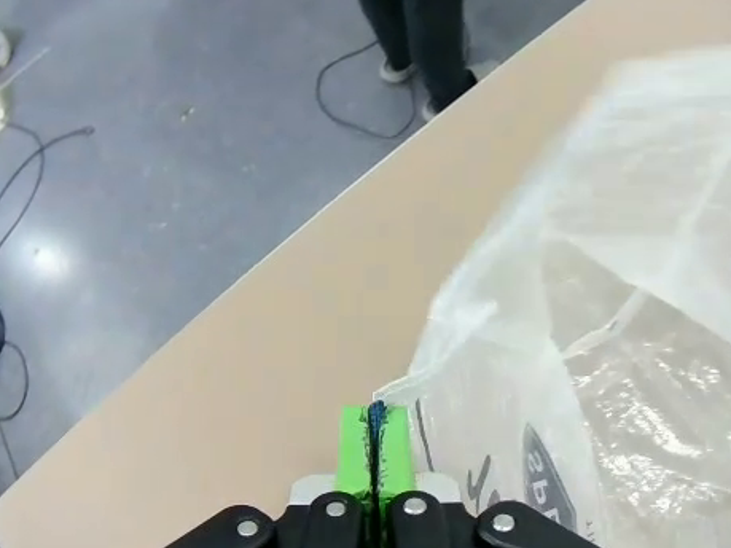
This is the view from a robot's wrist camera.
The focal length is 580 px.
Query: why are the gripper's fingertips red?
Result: They're bright green, not red.
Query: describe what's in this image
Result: A gripper with green fingertips is at the edge of a translucent white plastic bag on a tan table, with a grey floor, some cables and a person's legs beyond it.
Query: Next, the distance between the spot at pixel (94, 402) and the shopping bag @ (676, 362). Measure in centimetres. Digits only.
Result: 148
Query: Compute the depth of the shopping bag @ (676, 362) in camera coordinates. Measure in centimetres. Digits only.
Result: 35
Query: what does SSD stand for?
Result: Solid-state drive
